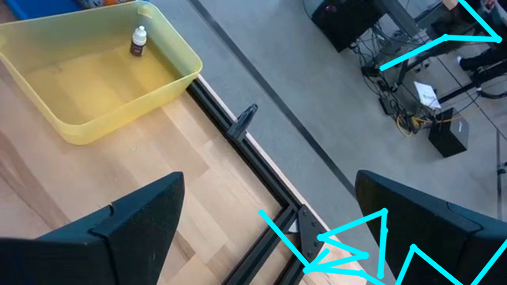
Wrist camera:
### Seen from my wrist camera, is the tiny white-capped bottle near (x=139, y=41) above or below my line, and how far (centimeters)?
6.0cm up

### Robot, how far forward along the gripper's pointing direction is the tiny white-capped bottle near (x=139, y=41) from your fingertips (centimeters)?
~27.9cm

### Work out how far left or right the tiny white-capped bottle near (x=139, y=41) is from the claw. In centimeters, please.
16.5cm left

